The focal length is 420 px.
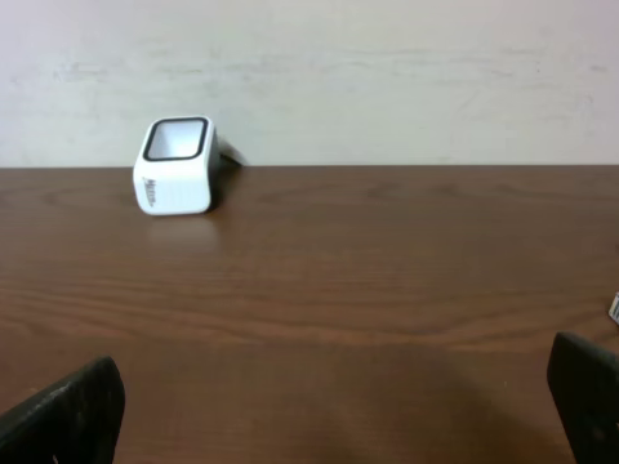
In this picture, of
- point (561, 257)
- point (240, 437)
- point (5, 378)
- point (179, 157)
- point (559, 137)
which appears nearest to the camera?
point (240, 437)

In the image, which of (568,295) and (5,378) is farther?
(568,295)

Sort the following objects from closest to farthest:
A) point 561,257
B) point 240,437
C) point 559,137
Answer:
point 240,437 < point 561,257 < point 559,137

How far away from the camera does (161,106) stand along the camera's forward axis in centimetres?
60.7

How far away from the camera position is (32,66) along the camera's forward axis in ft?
1.974

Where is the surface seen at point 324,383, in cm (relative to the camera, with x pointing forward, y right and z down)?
(29.3, 1.1, 10.6)

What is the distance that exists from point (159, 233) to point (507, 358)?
375 millimetres

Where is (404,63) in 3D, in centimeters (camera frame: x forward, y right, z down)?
(53.3, 12.2, -21.7)

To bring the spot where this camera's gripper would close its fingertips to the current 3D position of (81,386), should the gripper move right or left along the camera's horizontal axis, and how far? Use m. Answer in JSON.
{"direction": "left", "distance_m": 0.046}

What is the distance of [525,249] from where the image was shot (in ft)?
1.360

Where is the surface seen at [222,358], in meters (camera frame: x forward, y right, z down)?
(0.318, -0.065, 0.096)

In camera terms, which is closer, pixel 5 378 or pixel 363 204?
pixel 5 378

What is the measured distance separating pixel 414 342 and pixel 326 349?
6.8 cm

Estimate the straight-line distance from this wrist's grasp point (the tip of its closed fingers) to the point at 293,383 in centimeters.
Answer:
21.3

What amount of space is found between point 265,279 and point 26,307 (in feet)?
0.706

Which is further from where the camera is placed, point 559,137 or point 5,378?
point 559,137

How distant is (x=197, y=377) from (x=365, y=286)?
0.162m

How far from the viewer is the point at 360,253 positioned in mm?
425

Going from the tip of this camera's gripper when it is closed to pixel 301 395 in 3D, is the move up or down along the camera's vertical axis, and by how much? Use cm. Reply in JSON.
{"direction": "down", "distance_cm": 7.7}

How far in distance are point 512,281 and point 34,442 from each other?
382 mm

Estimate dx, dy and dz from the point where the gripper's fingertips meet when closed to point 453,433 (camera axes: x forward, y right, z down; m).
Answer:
(0.160, 0.086, 0.090)

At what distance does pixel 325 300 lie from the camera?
366 millimetres

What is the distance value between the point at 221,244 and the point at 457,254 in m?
0.246

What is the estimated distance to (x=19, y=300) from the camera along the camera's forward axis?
15.44 inches

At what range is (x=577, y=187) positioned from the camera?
0.519 meters

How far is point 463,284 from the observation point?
1.226 feet

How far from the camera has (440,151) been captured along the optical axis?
23.15 inches
